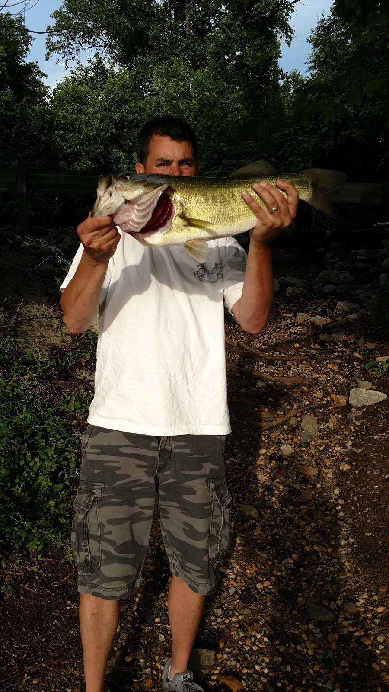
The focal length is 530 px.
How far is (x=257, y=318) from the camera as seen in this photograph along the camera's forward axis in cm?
255

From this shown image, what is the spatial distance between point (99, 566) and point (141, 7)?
41.5m

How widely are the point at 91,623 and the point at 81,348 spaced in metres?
3.64

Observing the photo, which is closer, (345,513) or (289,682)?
(289,682)

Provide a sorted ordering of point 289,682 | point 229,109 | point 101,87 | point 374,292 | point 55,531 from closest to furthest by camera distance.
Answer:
point 289,682 → point 55,531 → point 374,292 → point 229,109 → point 101,87

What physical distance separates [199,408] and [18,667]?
1791mm

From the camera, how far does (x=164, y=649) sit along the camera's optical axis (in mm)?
3080

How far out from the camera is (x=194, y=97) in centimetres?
2594

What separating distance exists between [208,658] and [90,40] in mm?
43314

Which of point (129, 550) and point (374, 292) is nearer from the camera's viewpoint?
point (129, 550)

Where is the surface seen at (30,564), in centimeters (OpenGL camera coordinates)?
(-108, -144, -350)

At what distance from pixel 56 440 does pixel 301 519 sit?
80.4 inches

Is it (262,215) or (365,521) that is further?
(365,521)

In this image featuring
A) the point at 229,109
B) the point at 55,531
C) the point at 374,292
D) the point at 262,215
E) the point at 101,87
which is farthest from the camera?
the point at 101,87

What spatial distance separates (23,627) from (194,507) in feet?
5.02

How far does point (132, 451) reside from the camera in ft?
7.55

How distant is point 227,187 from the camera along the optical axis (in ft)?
7.11

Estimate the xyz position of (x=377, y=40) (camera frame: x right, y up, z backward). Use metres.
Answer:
(2.11, 3.52, -6.11)

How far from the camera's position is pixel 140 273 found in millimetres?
2422

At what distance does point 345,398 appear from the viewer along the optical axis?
5.38 meters

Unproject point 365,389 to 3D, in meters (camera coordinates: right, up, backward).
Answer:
(1.72, -0.44, -5.30)

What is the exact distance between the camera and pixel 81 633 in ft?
7.50

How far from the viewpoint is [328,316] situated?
24.2ft
